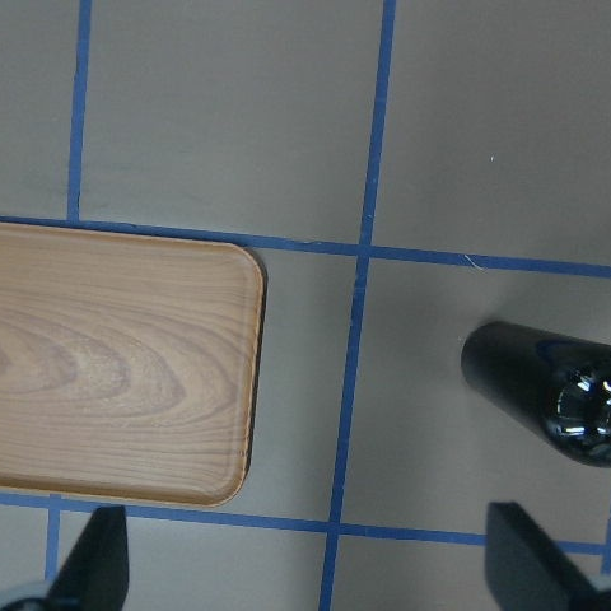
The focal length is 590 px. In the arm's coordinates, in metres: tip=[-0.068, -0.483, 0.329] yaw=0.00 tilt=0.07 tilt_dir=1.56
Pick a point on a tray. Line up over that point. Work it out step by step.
Tray: at (73, 362)
Spot straight below the gripper: (274, 356)
Gap right in the image ~ -0.171 m
Gap up in the image ~ 0.000 m
Image right, in the arm's axes = (cos(yaw), sin(yaw)) = (cos(0.00), sin(0.00)) = (1.000, 0.000)
Image up, in the arm's axes = (-sin(yaw), cos(yaw)) = (0.000, 1.000)
Move = gap right * image right + gap up * image up = -0.171 * (1.000, 0.000) + 0.000 * (0.000, 1.000) = (-0.171, 0.000) m
New position = tip + move = (-0.068, -0.483) + (-0.171, 0.000) = (-0.239, -0.483) m
Length of the move = sqrt((-0.171)**2 + 0.000**2) = 0.171 m
Already lined up (within 0.02 m)? 0.171 >= 0.02, so no
